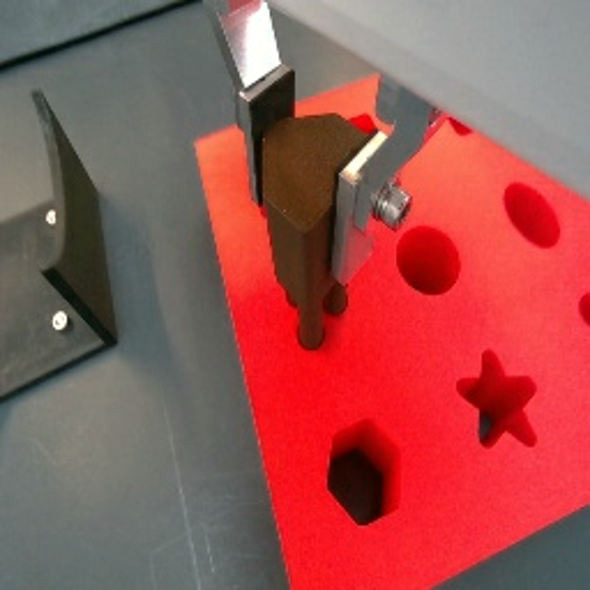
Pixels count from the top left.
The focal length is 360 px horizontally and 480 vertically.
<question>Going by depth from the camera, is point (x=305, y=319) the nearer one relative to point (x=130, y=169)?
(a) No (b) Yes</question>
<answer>b</answer>
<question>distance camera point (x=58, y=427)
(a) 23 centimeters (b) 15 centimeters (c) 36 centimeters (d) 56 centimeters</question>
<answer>a</answer>
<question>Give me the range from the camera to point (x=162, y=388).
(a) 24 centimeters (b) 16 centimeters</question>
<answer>a</answer>
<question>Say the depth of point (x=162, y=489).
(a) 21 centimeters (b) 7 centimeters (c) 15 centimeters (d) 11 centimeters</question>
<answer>a</answer>
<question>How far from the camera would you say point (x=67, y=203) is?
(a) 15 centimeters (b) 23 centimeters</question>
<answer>b</answer>
